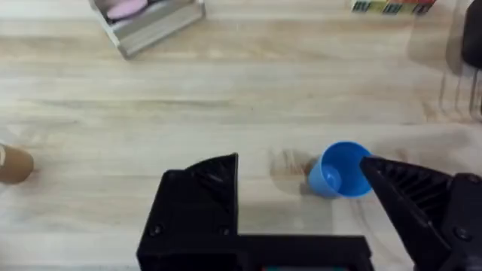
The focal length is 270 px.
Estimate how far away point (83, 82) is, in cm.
53.0
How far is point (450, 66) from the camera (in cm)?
52.9
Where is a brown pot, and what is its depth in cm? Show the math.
Location: (11, 163)
Opposite edges: (17, 147), (17, 183)
Span in the image = 183 - 147 = 36 px
Actual span ≈ 5.8 cm
Depth = focal length · actual span / span in the image = 270 · 5.8 / 36 = 43.5 cm
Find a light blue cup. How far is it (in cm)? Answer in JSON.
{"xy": [340, 169], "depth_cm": 45.1}
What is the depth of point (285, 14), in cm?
57.4
